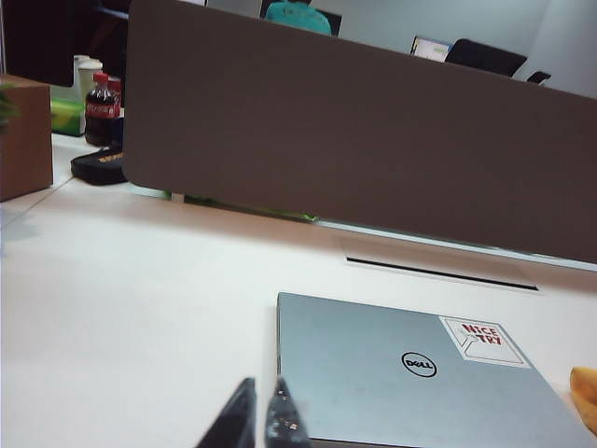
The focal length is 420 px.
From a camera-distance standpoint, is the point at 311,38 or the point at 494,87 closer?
the point at 311,38

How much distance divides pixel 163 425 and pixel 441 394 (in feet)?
0.920

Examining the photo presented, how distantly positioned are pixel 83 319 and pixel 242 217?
399 millimetres

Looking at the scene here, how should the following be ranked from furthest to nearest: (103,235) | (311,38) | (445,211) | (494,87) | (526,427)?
1. (445,211)
2. (494,87)
3. (311,38)
4. (103,235)
5. (526,427)

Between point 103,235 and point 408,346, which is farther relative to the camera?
point 103,235

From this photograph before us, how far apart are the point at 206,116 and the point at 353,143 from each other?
0.883 ft

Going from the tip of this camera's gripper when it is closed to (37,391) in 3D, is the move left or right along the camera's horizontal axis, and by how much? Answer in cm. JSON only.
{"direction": "left", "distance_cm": 22.9}

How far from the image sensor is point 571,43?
12.690 feet

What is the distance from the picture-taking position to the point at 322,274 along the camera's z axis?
684 millimetres

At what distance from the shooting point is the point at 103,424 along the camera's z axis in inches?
14.24

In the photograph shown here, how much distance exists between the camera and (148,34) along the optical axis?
0.694 meters

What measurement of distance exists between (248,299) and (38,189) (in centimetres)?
45.4

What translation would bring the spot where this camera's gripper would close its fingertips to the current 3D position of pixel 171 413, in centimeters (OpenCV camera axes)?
(-11.3, 13.2, 29.1)

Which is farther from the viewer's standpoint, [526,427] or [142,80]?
[142,80]

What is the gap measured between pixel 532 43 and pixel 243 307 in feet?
14.384

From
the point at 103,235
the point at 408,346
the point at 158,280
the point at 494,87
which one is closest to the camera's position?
the point at 408,346

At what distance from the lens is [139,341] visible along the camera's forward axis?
0.461 meters

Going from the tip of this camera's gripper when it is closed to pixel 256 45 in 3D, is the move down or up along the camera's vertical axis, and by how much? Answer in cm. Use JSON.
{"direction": "up", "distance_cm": 33.6}

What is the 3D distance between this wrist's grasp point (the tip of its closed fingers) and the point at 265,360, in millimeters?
397

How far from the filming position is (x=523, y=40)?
392.0cm

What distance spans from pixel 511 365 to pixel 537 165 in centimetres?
45.3

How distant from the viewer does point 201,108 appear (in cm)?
74.9

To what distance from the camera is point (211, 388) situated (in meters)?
0.421

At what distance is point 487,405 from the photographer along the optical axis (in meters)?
0.452

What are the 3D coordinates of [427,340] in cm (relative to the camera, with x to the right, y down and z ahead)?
(15.4, 14.6, 53.9)

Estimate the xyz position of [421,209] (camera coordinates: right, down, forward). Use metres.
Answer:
(0.232, -0.031, 0.856)

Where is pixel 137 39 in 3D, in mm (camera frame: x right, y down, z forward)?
(-277, -304, 698)
